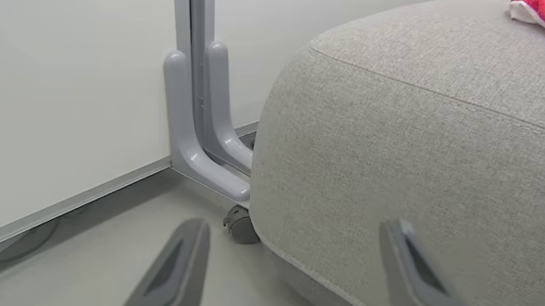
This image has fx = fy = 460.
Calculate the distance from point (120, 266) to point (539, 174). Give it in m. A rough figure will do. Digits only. 0.53
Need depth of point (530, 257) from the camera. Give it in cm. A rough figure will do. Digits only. 29
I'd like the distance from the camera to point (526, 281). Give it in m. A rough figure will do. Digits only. 0.29
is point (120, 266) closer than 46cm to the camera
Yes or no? No.
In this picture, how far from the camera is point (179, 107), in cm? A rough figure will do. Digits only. 71
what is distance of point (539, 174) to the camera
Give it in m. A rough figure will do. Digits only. 0.28
